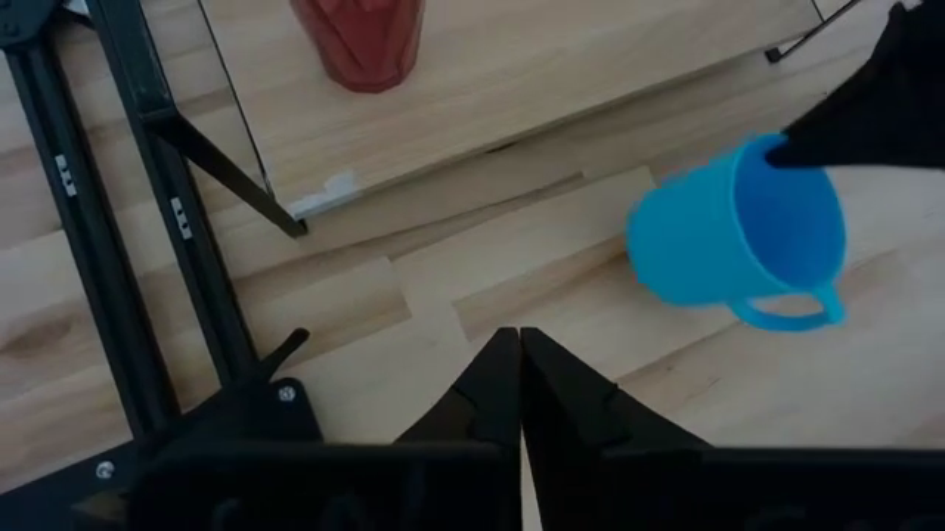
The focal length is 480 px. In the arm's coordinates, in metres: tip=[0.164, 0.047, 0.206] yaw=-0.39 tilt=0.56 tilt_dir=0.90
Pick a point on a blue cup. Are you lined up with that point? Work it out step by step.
Blue cup: at (736, 233)
Where the gripper would land: (436, 357)
Error right in the picture ~ 0.132 m
Error up in the picture ~ 0.058 m
Picture right, in the arm's axes = (cos(yaw), sin(yaw)) = (cos(-0.39), sin(-0.39)) = (0.925, -0.380)
Picture up, in the arm's axes = (-sin(yaw), cos(yaw)) = (0.380, 0.925)
Move = error right * picture right + error up * picture up = 0.132 * (0.925, -0.380) + 0.058 * (0.380, 0.925) = (0.144, 0.003) m
Goal = tip + move = (0.164, 0.047) + (0.144, 0.003) = (0.308, 0.050) m
Length of the move = sqrt(0.144**2 + 0.003**2) = 0.144 m
Lined up (within 0.02 m)? 0.144 >= 0.02, so no
